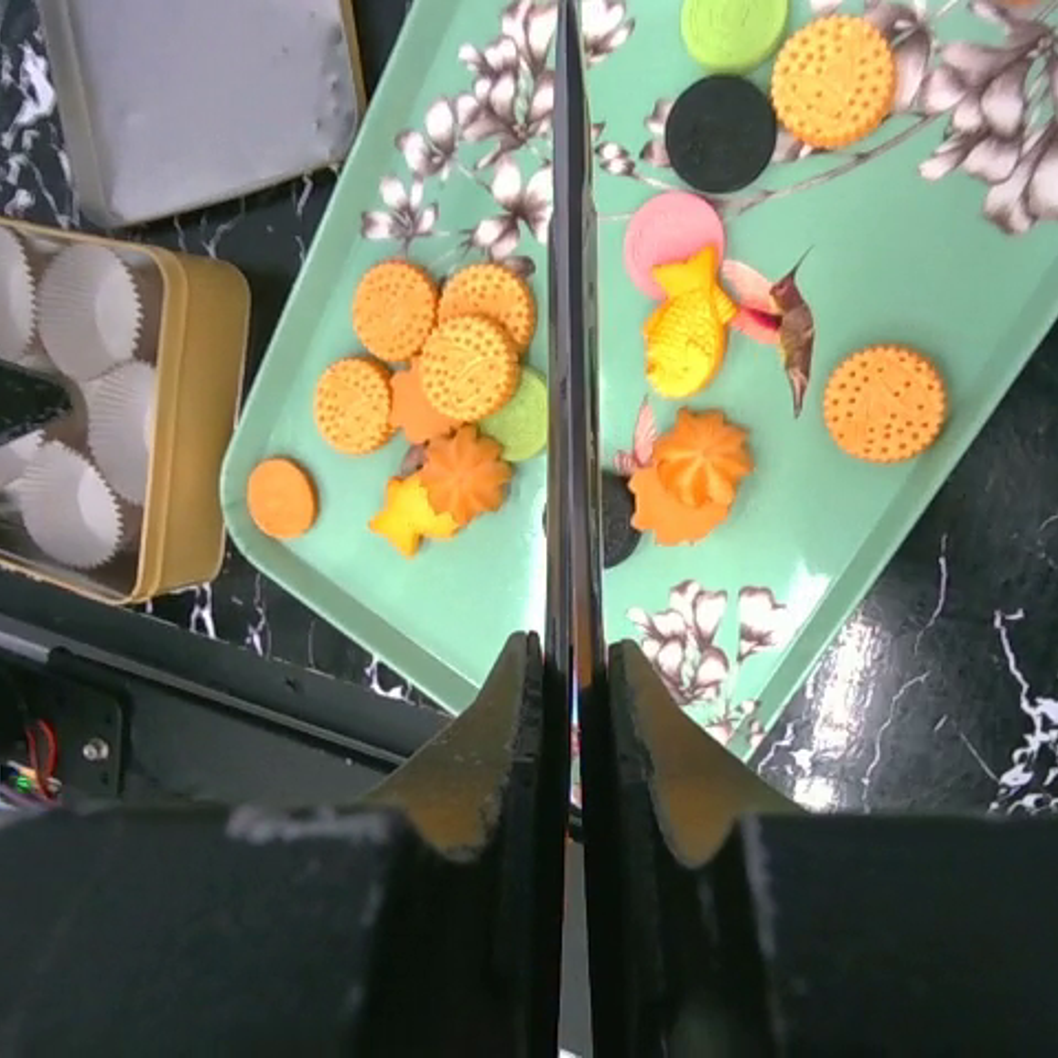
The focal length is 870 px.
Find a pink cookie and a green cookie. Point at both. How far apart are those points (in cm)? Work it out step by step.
Pink cookie: at (677, 221), depth ≈ 36.7 cm
Green cookie: at (730, 42), depth ≈ 35.0 cm
Offset across the image ≈ 7.0 cm
Depth offset = 36.7 - 35.0 = 1.7 cm
Total distance = √(offset across the image² + depth offset²) = √(7.0² + 1.7²) = 7.2 cm
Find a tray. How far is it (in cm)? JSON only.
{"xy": [926, 254], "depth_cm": 34.5}
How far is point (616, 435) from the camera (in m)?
0.40
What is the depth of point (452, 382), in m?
0.39
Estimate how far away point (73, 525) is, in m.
0.49
